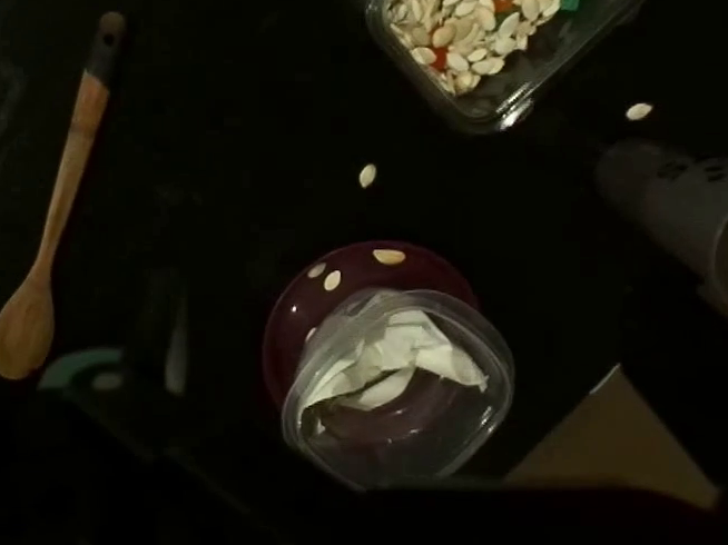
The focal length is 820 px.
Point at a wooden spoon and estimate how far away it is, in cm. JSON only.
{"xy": [21, 335], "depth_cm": 64.5}
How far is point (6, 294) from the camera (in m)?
0.639
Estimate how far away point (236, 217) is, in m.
0.644
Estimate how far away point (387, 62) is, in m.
0.619
